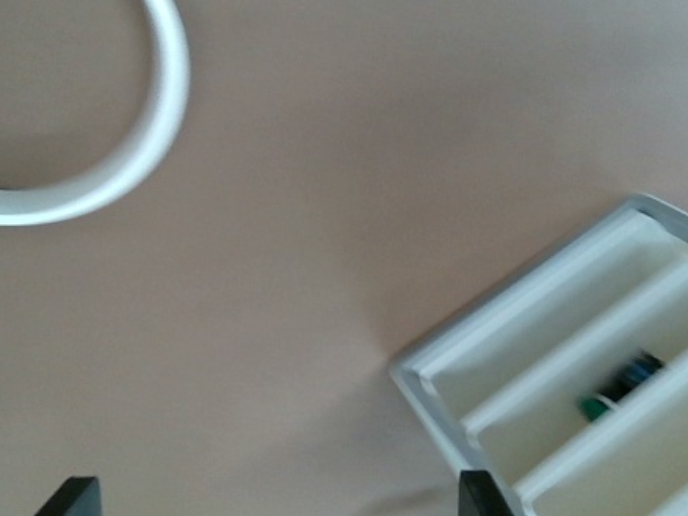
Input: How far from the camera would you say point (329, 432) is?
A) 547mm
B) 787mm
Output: A
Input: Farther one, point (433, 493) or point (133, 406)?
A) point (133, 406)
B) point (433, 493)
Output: B
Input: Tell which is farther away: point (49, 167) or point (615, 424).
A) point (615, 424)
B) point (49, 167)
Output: A
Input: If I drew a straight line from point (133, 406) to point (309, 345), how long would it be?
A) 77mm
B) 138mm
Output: B
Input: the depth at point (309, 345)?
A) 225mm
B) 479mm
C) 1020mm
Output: B
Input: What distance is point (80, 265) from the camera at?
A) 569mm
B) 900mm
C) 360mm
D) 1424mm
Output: C
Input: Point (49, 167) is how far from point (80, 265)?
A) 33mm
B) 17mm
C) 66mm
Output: C
